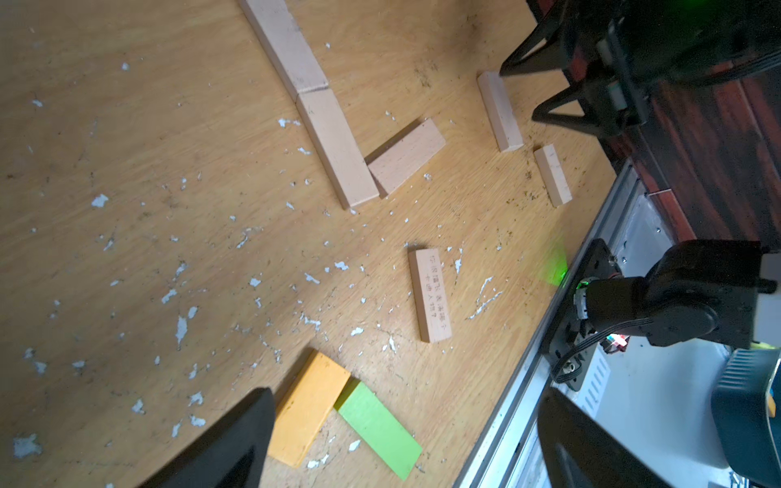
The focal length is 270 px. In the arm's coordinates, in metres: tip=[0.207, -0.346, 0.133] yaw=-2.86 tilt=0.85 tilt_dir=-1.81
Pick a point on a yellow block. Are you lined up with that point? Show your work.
Yellow block: at (309, 408)
Where the gripper would land if lowered straight down: (322, 361)
Offset right in the image ~ -0.007 m
Offset up in the image ~ -0.026 m
Image right, in the arm's axes = (cos(yaw), sin(yaw)) = (cos(-2.86), sin(-2.86)) = (-0.961, -0.278)
Image up, in the arm's axes = (-sin(yaw), cos(yaw)) = (0.278, -0.961)
Move = offset right * image right + offset up * image up = -0.007 * (-0.961, -0.278) + (-0.026) * (0.278, -0.961) = (-0.001, 0.027) m
Goal = tip + move = (0.207, -0.346) + (-0.001, 0.027) = (0.206, -0.319) m
Distance to move = sqrt((-0.001)**2 + 0.027**2) = 0.027 m
Lined up (within 0.02 m)? 0.027 >= 0.02, so no
